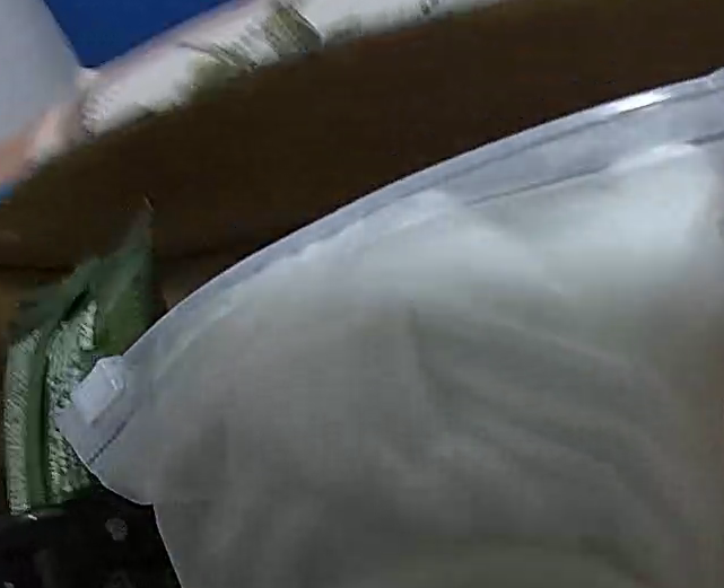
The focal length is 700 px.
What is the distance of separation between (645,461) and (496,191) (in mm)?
35

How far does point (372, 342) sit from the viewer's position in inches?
3.09

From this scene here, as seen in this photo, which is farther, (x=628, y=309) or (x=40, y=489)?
(x=40, y=489)

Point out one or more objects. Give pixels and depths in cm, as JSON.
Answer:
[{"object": "frosted zip bag", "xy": [485, 489], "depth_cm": 7.7}]

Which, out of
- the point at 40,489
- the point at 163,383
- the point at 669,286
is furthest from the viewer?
the point at 40,489

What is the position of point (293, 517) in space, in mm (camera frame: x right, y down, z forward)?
(-9, 28, 84)

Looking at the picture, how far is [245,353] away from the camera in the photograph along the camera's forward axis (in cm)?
8.4

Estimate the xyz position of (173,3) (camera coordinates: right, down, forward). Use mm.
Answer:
(-243, -358, 782)

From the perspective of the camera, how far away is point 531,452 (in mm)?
75

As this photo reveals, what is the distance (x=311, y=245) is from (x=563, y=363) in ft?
0.105

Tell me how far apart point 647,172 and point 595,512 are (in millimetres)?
39

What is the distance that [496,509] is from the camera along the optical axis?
0.251 ft

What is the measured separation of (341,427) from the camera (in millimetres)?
80

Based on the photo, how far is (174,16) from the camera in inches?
31.15

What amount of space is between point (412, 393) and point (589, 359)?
2.0cm

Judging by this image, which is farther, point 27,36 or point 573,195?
point 27,36

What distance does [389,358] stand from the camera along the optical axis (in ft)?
0.256

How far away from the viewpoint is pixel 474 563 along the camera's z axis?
78mm
